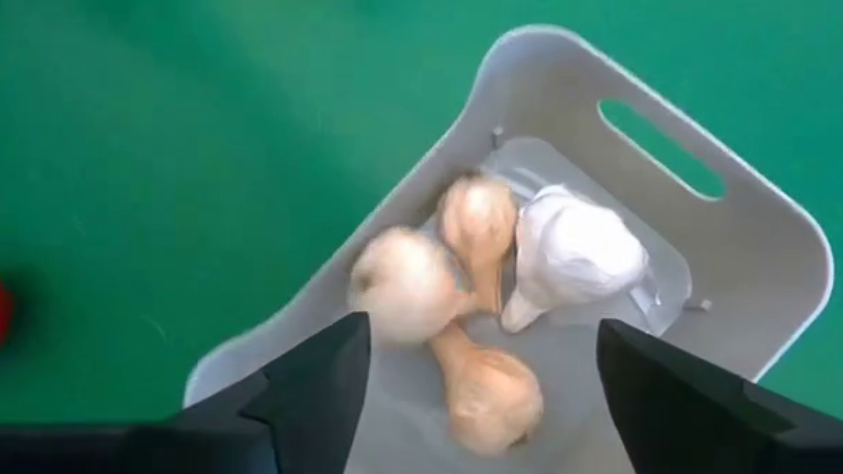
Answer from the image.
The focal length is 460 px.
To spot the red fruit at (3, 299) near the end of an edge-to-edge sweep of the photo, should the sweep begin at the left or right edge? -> right
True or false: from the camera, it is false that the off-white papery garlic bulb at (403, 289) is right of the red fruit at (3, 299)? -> false
